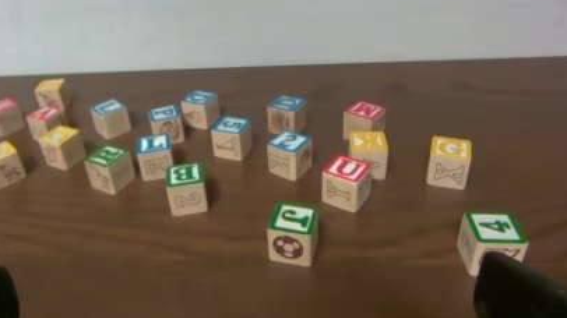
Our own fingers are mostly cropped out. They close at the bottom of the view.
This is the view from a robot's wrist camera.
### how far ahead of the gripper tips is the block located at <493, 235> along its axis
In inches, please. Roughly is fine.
Roughly 6 inches.

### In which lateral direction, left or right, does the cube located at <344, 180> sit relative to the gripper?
Pretty sure it's right.

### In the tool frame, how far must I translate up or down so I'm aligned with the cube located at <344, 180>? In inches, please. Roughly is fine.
The up/down move of the end effector in its own frame that lines it up with the cube located at <344, 180> is 4 inches down.

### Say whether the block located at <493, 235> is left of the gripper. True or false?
false

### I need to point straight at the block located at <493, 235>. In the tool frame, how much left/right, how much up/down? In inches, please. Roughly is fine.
Shift 6 inches to the right and 4 inches down.

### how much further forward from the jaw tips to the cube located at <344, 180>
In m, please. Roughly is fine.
Something like 0.23 metres.

